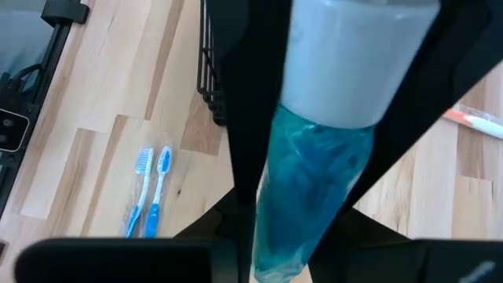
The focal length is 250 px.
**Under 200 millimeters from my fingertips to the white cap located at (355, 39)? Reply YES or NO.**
YES

